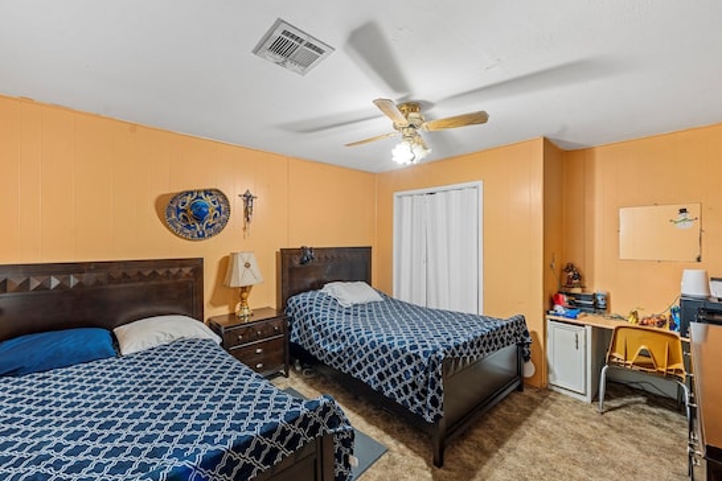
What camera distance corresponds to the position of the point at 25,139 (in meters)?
2.04

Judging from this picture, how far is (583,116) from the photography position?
265 cm

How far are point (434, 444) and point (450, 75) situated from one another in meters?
2.30

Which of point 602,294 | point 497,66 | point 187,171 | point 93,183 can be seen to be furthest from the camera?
point 602,294

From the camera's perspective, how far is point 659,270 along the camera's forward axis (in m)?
3.15

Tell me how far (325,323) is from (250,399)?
1542 millimetres

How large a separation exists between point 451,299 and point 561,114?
2.18 metres

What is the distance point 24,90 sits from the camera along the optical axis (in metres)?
1.90

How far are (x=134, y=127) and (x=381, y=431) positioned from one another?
10.4 ft

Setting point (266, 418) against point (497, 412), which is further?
point (497, 412)

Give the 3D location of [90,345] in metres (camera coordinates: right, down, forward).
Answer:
(-1.77, 0.69, 1.92)

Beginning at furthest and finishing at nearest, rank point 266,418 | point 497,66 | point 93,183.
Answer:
point 93,183
point 497,66
point 266,418

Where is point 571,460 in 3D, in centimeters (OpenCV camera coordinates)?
(137, 145, 216)

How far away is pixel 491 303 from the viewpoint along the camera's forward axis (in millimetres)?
3526

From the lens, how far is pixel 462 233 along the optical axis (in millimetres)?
3786

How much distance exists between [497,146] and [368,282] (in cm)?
231

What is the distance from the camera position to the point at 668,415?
2749 mm

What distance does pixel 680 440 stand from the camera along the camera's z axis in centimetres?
241

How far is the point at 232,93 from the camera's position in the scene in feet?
6.72

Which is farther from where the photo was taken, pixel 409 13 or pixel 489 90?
pixel 489 90

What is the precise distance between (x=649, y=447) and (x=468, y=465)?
132 centimetres

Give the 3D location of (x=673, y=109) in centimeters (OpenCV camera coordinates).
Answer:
(229, -97, 253)

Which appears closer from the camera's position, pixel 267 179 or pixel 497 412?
pixel 497 412
